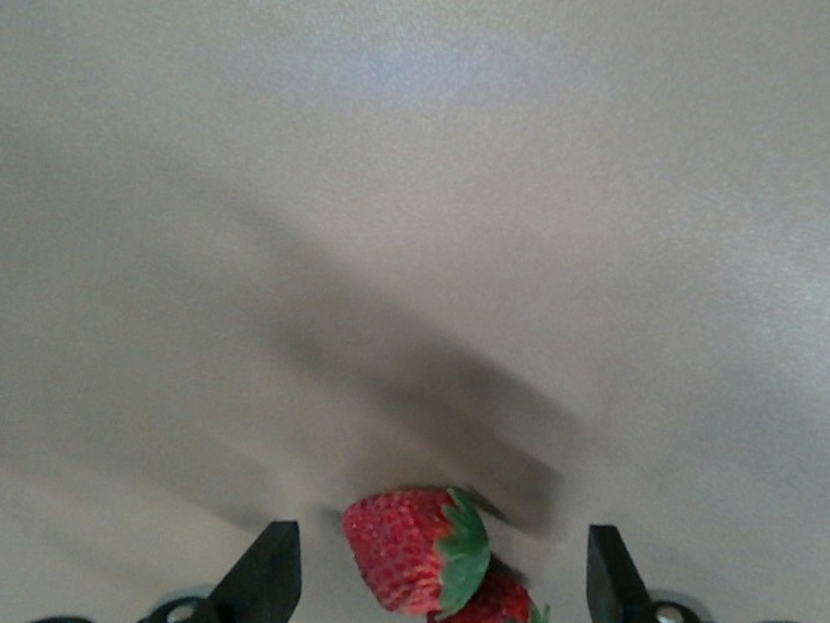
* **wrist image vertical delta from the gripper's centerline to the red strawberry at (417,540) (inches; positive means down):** -0.5
